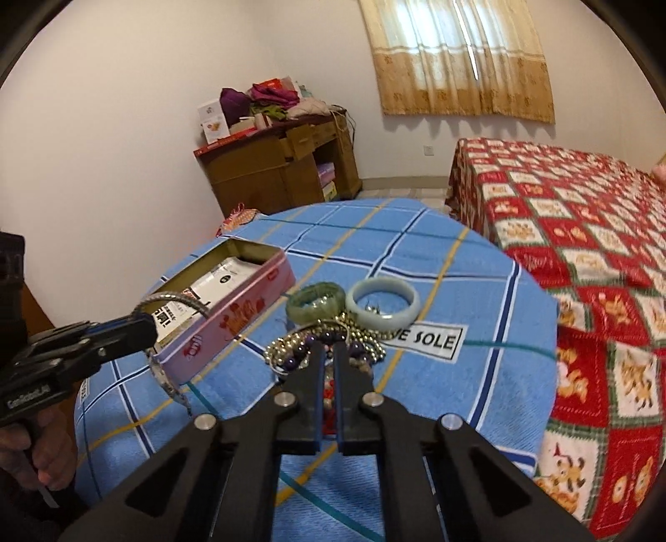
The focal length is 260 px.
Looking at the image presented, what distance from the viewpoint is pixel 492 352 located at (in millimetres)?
155

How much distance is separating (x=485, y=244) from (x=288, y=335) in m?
0.254

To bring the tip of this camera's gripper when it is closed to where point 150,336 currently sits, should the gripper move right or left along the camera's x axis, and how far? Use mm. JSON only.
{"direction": "left", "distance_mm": 107}

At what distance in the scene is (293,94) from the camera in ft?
4.539

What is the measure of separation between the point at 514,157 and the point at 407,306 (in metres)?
0.816

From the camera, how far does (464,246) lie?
272 mm

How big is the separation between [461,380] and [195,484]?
6.81 inches

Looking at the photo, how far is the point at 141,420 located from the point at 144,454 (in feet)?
0.140

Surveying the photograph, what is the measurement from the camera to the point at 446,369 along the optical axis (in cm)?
16.8

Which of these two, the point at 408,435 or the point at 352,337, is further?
the point at 352,337

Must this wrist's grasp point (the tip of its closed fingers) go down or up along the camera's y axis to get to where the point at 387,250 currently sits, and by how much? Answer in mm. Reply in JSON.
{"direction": "up", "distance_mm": 79}

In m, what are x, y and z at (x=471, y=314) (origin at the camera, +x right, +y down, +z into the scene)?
(0.126, 0.026, 0.193)

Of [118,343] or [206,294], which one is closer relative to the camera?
[118,343]

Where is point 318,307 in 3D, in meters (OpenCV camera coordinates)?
(-0.006, 0.021, 0.238)

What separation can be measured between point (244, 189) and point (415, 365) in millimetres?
1424

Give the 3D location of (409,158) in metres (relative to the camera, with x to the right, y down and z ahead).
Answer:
(0.737, -1.095, 1.947)

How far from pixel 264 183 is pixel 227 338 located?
120.8 cm

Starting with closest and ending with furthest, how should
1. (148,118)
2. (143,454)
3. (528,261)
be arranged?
1. (143,454)
2. (528,261)
3. (148,118)

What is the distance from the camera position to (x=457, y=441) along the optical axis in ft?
0.184

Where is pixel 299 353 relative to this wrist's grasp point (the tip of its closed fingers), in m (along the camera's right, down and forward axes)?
(-0.024, 0.024, 0.089)

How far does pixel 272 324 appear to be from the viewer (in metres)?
0.272

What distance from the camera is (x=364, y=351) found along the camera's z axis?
0.677 ft

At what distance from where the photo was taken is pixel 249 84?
4.891ft

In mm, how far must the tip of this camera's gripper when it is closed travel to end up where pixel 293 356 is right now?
99

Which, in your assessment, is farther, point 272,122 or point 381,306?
point 272,122

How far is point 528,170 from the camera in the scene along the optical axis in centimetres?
49.4

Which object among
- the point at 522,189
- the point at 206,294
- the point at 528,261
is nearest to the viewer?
the point at 528,261
